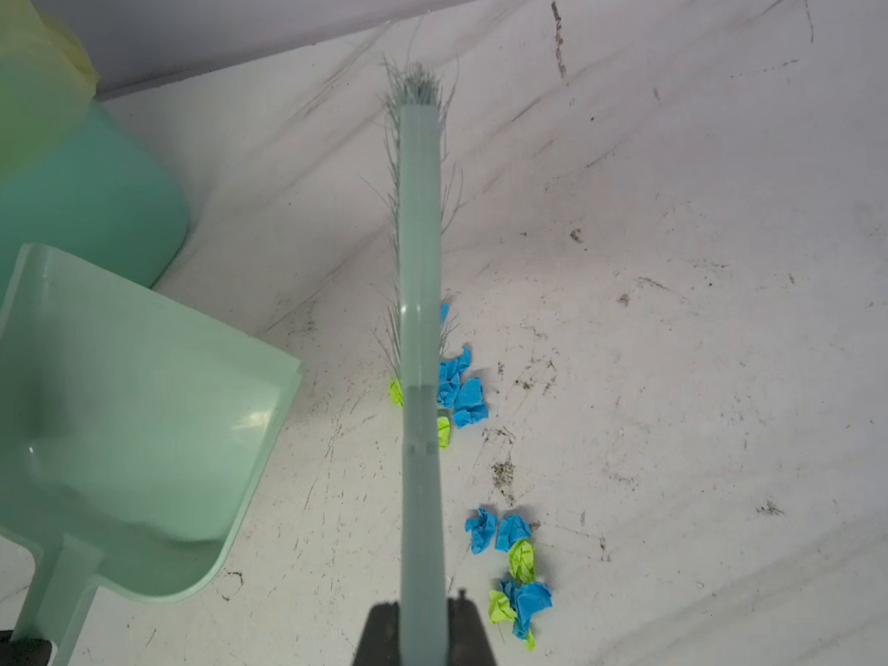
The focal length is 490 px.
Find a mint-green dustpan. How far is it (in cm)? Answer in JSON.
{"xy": [132, 404], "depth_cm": 25.3}
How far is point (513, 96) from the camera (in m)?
0.39
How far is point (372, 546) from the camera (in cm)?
33.8
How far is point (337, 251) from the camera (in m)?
0.40
